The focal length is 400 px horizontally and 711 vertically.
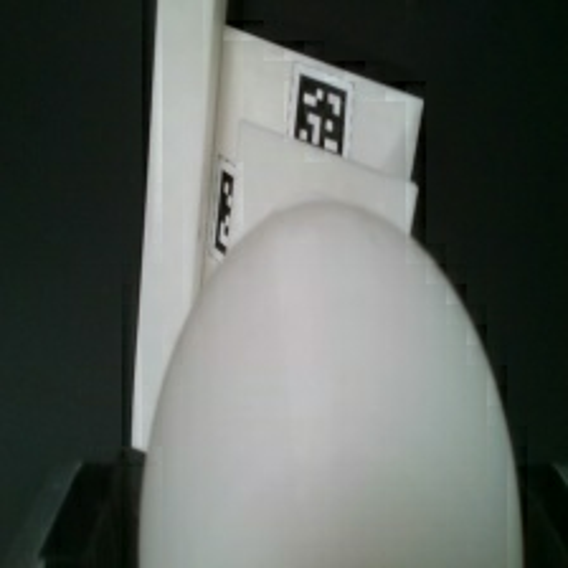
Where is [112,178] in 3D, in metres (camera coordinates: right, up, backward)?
(-0.080, 0.026, -0.184)

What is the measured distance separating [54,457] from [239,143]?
15.5 centimetres

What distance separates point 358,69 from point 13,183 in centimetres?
15.9

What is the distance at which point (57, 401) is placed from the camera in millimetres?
201

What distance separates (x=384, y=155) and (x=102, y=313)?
0.14 meters

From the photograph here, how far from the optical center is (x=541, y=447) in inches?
8.10

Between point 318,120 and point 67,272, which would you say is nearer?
point 318,120

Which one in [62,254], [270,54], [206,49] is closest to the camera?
[206,49]

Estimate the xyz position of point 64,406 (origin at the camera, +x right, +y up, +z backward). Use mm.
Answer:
(-112, -36, -202)

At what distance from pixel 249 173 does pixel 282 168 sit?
1.0 cm

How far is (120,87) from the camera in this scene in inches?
6.99

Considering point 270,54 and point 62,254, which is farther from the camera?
point 62,254

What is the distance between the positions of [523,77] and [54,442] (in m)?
0.24

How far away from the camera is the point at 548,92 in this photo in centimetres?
17.9

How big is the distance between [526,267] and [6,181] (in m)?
0.24

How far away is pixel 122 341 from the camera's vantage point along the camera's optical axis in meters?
0.20

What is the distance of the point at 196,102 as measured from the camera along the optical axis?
0.15 m

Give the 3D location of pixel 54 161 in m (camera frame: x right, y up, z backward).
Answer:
(-0.106, 0.030, -0.182)

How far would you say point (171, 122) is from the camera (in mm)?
151

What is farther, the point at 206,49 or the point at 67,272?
the point at 67,272

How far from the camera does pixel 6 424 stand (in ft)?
0.67

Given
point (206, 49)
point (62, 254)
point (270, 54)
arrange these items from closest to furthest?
point (206, 49), point (270, 54), point (62, 254)

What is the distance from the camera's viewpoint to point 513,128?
0.594 ft
